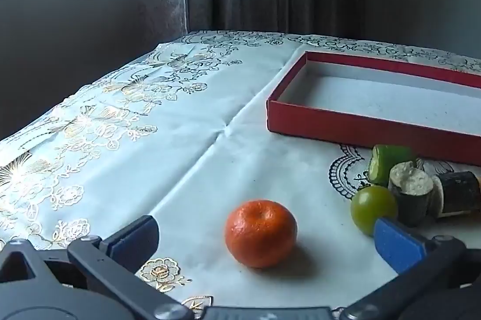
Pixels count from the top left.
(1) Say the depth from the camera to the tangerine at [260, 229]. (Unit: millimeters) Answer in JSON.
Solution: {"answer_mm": 185}
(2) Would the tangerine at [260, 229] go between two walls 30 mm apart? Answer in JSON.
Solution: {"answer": false}
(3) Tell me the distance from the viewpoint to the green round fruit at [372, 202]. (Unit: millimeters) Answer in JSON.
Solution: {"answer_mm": 205}
